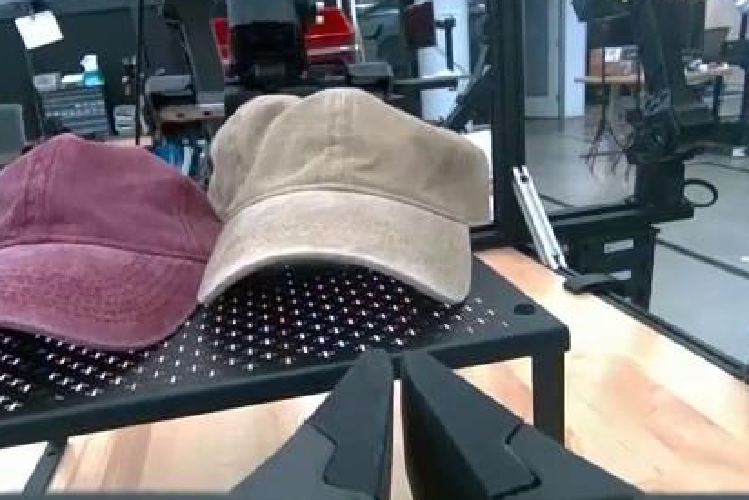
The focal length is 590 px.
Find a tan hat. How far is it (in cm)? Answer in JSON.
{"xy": [349, 184], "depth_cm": 29.3}
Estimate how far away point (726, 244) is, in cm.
316.7
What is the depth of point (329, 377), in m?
0.24
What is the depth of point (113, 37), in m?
4.65
